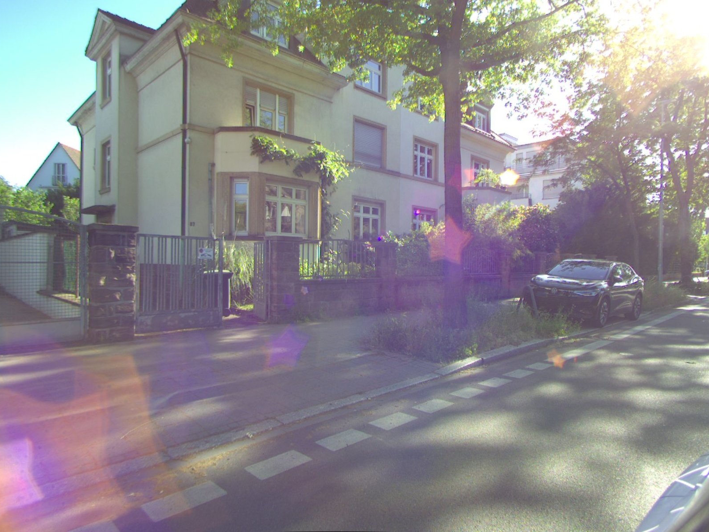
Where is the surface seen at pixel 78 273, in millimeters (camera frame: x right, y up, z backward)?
(-5272, -133, -8168)

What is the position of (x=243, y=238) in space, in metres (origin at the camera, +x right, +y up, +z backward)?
(-3.36, 0.79, -13.21)

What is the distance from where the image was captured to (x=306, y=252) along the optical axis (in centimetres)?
1460

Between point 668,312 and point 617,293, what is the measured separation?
435 cm

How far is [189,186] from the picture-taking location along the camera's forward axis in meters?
12.9

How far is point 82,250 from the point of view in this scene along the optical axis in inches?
263

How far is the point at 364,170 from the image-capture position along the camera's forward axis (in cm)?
1829

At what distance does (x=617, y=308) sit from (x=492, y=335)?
5.74 meters

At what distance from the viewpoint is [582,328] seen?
9.36 meters

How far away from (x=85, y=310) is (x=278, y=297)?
359 cm

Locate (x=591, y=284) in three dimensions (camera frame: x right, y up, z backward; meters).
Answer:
(5.66, -0.42, -10.79)

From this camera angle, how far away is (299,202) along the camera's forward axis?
573 inches

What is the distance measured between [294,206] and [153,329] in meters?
7.63

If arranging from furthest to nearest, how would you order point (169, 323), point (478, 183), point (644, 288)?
1. point (478, 183)
2. point (644, 288)
3. point (169, 323)

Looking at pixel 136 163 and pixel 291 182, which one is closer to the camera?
pixel 291 182

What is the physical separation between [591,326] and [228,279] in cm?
864

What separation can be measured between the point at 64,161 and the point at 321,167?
2008 inches

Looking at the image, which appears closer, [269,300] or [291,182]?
[269,300]

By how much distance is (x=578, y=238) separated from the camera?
2726 cm

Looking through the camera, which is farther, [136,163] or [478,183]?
[478,183]

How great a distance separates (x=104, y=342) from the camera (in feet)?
22.1

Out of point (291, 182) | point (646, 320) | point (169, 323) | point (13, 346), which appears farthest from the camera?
point (291, 182)

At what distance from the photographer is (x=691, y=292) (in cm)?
2008
